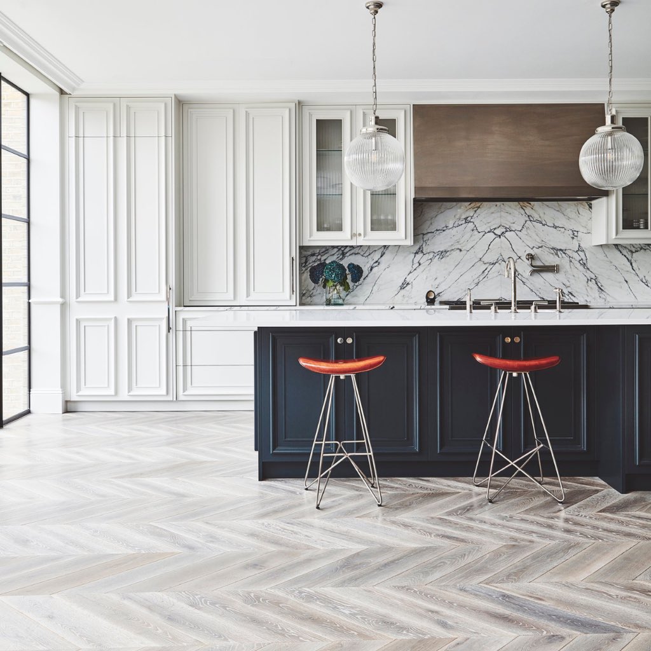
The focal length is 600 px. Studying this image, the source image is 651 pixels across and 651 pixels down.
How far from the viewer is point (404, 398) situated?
3197 mm

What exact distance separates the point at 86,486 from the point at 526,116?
4400 mm

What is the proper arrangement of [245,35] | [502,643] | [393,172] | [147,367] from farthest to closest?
[147,367] > [245,35] > [393,172] > [502,643]

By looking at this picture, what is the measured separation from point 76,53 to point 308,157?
6.33ft

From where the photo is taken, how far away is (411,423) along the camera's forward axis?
3.20 metres

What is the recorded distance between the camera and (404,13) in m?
3.70

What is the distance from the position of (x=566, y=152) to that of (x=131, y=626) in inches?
189

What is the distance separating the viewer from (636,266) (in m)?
5.56

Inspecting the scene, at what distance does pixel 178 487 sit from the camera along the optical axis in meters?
3.15

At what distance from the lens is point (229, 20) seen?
3816 mm

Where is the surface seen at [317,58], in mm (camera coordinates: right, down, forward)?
(-59, -1981, 4441)

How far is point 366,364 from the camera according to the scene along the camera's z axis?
2805 millimetres

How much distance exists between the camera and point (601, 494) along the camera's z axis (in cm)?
301

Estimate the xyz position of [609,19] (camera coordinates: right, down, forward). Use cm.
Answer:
(170, -183, 358)

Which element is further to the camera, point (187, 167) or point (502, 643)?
point (187, 167)

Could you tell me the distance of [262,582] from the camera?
2104 mm

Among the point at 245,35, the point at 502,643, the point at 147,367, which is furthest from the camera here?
the point at 147,367

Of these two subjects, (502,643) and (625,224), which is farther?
(625,224)

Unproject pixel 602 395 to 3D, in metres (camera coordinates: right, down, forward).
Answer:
(1.46, 0.37, 3.15)

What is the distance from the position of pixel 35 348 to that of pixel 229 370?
1.62 meters

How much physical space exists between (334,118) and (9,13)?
2517 millimetres

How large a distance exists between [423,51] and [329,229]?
1597 mm

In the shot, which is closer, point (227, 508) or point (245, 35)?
point (227, 508)
